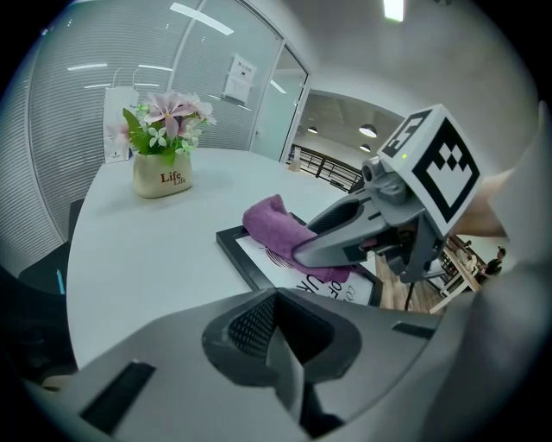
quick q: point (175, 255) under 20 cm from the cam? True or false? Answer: True
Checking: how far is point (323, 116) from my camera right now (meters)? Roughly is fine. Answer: About 3.27 m
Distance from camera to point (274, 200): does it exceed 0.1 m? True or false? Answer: True
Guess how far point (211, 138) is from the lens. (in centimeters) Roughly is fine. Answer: About 116 cm
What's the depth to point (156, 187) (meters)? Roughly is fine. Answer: About 0.18 m
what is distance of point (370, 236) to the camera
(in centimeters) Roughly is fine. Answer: About 9 cm
